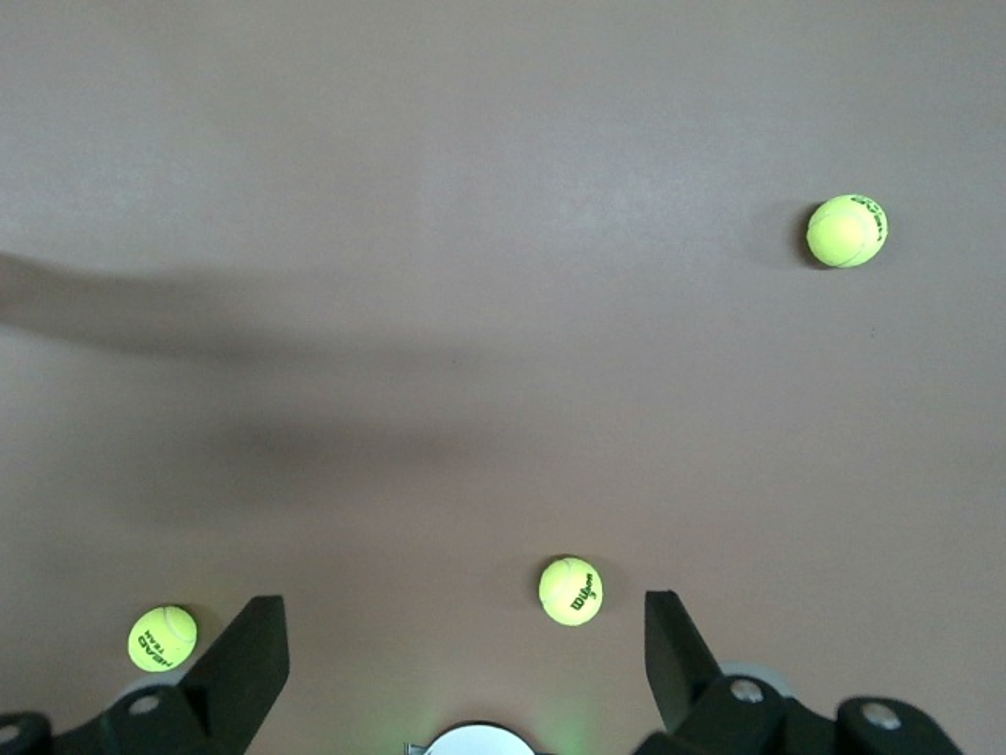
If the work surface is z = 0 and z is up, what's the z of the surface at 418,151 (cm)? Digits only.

0.0

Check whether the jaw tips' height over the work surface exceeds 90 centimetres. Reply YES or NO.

NO

